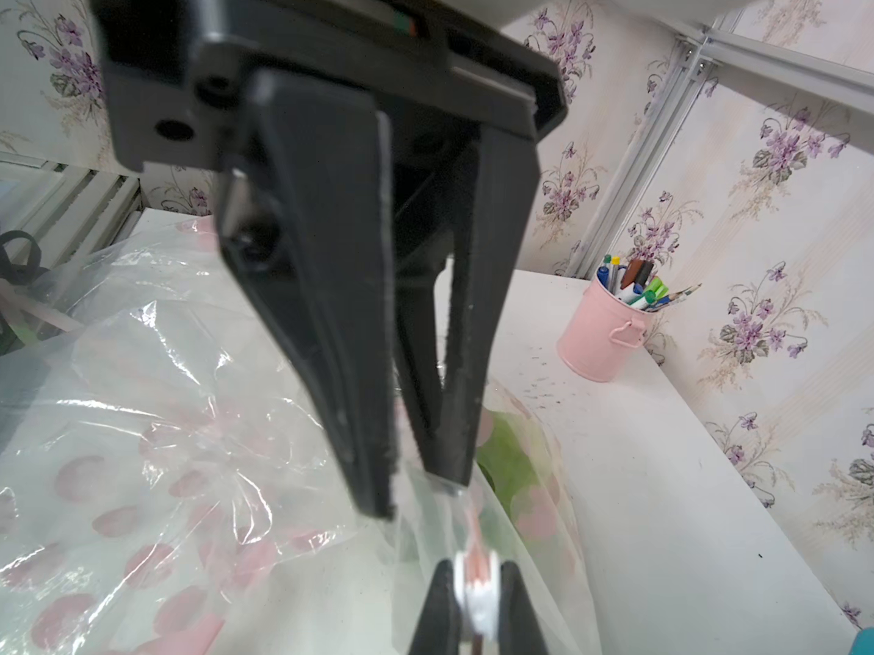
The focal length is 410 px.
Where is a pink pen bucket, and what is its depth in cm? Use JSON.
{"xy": [604, 332], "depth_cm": 52.4}
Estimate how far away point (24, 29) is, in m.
0.433
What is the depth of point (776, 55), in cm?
50.6
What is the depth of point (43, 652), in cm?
21.3
